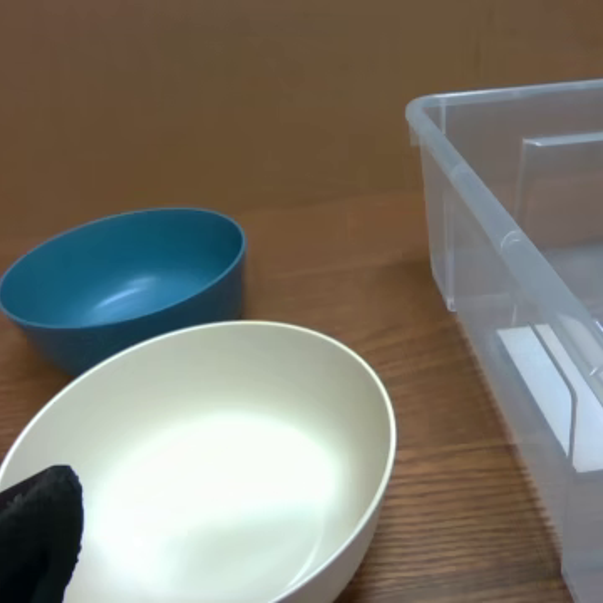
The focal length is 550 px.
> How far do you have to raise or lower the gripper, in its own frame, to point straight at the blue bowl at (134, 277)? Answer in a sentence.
Shift 10.8cm down.
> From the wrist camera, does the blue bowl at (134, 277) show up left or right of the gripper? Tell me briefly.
Left, judging by the image.
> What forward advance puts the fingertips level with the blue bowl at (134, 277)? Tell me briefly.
34.8cm forward.
